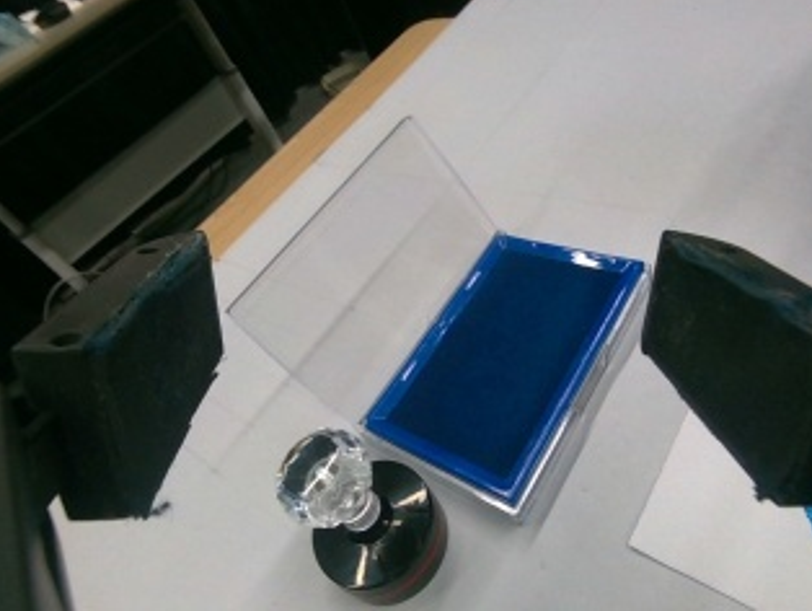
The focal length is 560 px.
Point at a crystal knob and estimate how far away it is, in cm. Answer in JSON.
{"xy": [329, 498], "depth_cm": 18.6}
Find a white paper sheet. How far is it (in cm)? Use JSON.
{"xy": [735, 542], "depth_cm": 19.3}
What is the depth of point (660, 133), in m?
0.35
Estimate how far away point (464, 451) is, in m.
0.24
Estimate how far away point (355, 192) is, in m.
0.27
